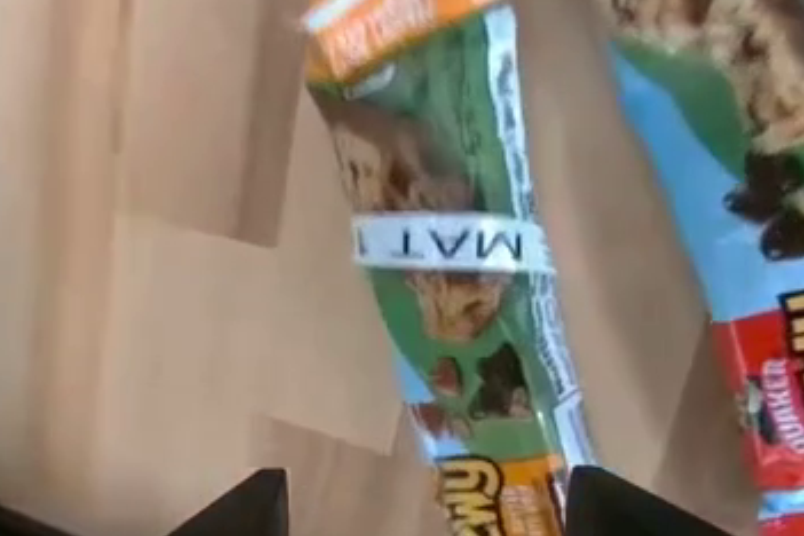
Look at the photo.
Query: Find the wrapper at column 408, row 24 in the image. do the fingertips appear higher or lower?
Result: lower
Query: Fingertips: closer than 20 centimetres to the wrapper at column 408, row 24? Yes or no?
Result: yes
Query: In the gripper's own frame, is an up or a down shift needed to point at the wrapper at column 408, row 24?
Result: up
